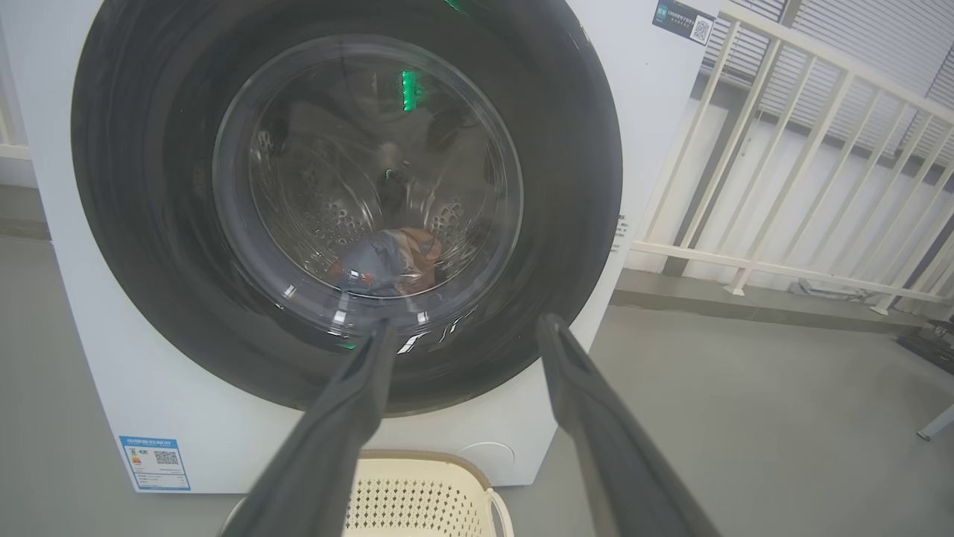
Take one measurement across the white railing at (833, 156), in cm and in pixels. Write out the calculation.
Real span ≈ 92.0 cm
Opposite edges: (788, 276), (868, 66)
Span in the image = √((868 − 788)² + (276 − 66)²) = 225 px
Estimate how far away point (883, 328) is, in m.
1.80
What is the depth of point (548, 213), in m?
0.37
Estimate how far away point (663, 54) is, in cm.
34.7
